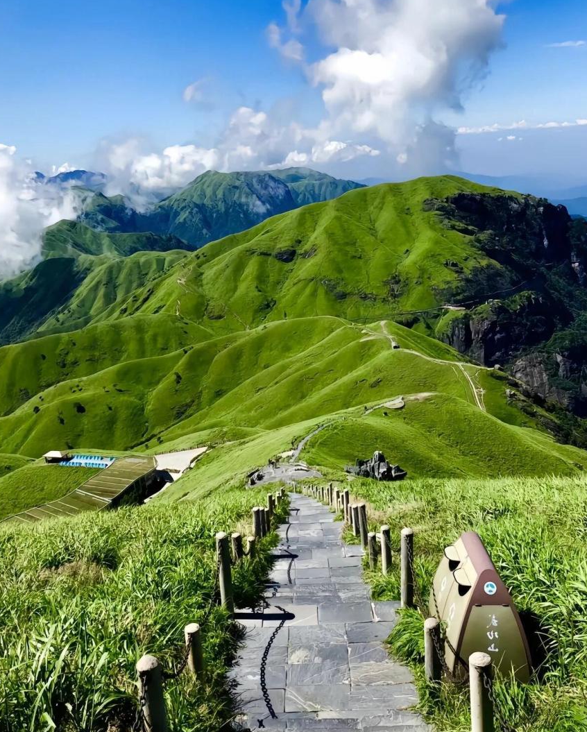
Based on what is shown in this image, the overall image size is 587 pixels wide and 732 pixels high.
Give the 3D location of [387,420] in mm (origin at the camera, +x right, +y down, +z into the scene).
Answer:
(12496, 7479, 71781)

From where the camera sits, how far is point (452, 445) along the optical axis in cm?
7178

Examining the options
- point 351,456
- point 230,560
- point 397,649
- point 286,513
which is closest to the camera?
point 397,649

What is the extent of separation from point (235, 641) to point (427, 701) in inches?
146

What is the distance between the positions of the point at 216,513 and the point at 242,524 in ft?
6.36

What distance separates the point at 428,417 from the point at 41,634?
74819 mm

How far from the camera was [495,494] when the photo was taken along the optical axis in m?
18.3

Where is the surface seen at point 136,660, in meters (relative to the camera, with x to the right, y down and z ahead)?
(-2.11, 3.99, 7.47)

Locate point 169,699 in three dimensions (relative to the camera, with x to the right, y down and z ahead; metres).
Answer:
(-1.64, 4.45, 7.39)

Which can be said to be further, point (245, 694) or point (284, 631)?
point (284, 631)

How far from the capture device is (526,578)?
8.83 m

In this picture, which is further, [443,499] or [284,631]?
[443,499]

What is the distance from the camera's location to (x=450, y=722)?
711cm

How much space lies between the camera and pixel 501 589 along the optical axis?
7367mm

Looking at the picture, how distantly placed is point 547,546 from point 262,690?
5.61 m

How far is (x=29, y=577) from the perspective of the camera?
11.7 meters

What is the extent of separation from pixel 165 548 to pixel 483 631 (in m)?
7.77

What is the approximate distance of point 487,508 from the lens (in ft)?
52.1

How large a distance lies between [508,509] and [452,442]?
59521 millimetres

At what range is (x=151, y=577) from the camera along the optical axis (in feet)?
34.4

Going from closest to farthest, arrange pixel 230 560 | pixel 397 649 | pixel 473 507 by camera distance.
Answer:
pixel 397 649 → pixel 230 560 → pixel 473 507

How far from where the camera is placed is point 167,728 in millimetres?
6713

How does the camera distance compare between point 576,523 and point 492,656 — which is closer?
point 492,656
